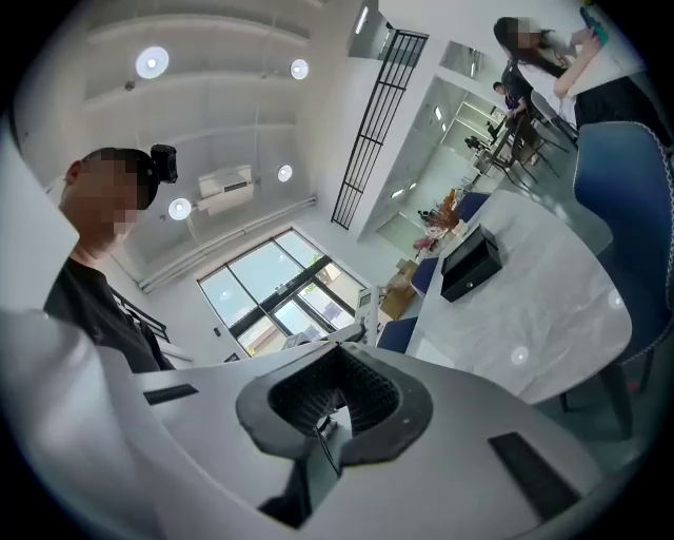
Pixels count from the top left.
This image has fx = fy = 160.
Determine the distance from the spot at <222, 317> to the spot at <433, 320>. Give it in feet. approximately 13.6 ft
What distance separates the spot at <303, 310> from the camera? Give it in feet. approximately 12.6 ft
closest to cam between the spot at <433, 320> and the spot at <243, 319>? the spot at <433, 320>
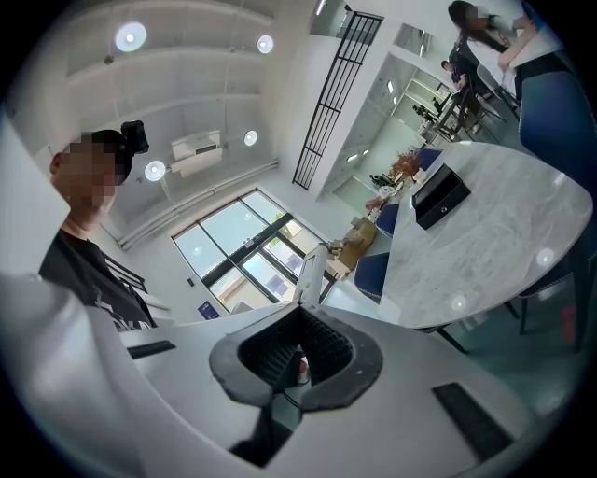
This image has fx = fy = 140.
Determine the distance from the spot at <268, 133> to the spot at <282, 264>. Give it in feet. approximately 15.1 ft
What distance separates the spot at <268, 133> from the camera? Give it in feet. approximately 14.6 ft
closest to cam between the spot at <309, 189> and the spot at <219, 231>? the spot at <219, 231>
